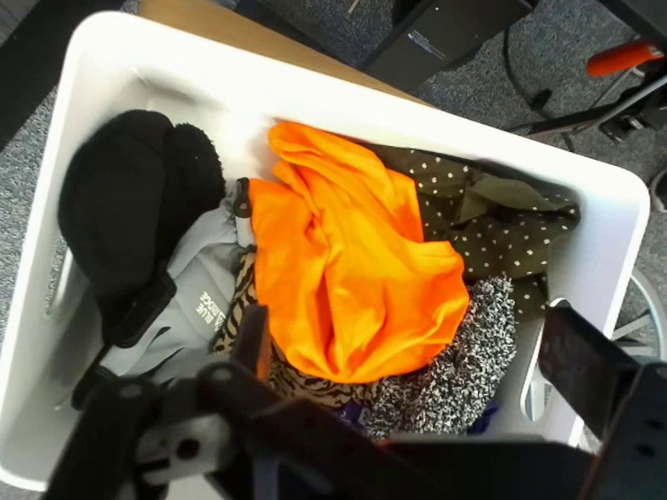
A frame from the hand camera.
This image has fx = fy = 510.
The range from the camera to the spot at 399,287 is 0.426 m.
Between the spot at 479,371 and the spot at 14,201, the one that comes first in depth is the spot at 479,371.
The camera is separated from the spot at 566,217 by 0.405 m.
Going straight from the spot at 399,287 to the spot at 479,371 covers 0.090 m.
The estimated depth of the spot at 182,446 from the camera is 0.110 m.
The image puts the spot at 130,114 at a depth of 0.360 m.
